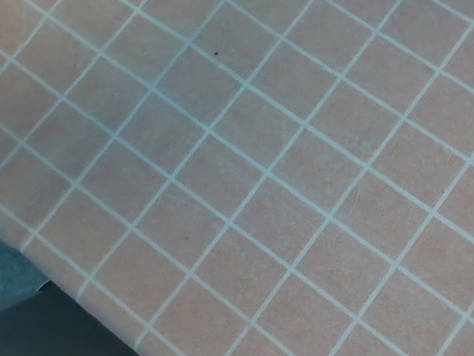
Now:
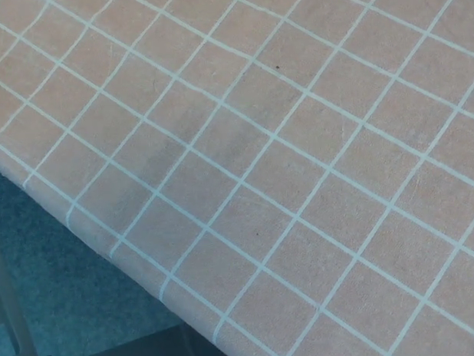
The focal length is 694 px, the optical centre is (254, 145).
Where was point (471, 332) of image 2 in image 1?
[401, 354]
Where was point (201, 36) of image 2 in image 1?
[130, 8]
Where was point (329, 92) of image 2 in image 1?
[270, 87]
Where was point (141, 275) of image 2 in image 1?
[56, 277]
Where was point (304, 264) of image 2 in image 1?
[235, 274]
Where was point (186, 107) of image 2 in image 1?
[112, 90]
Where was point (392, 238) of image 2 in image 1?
[328, 252]
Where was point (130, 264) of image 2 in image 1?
[44, 263]
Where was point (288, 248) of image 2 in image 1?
[219, 256]
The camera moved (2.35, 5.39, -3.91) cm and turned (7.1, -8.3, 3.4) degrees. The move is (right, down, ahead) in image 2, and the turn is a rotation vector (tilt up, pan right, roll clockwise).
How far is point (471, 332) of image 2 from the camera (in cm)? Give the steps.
In image 1: (401, 354)
Lens distortion: small
Corrected for the turn = (401, 354) rotated by (-7.1, 8.3, -3.4) degrees = (536, 451)
Disparity in y = 451 - 332 = 119 px
Pixels from centre = 451 - 145 = 306 px
Depth = (focal length * move down - pixels from centre * move ahead) / disparity = (694 * 5.39 - 306 * (-3.91)) / 119 = (3740.66 - (-1196.46)) / 119 = 4937.12 / 119 = 41.5 cm
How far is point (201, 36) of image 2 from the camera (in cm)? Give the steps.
In image 1: (130, 8)
Lens distortion: small
Corrected for the turn = (130, 8) rotated by (-7.1, 8.3, -3.4) degrees = (228, 102)
Disparity in y = 102 - 36 = 66 px
Pixels from centre = 102 - 145 = -43 px
Depth = (focal length * move down - pixels from centre * move ahead) / disparity = (694 * 5.39 - (-43) * (-3.91)) / 66 = (3740.66 - 168.13) / 66 = 3572.53 / 66 = 54.1 cm
